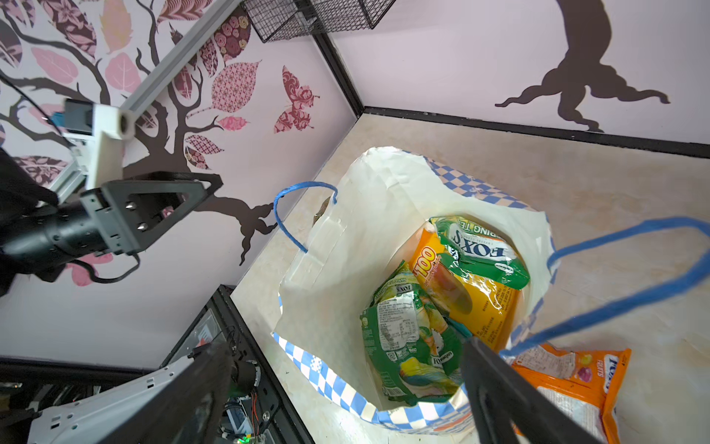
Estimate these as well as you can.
(1) Would a small leftward shift of the gripper, as seen by the wrist camera, take it away from or toward the orange packet at (x=578, y=380)?
Options: away from | toward
Solution: away from
(2) In the camera image, if the gripper moves a little to the left, is it moving away from or toward the orange packet at (x=578, y=380)?
Options: toward | away from
Solution: away from
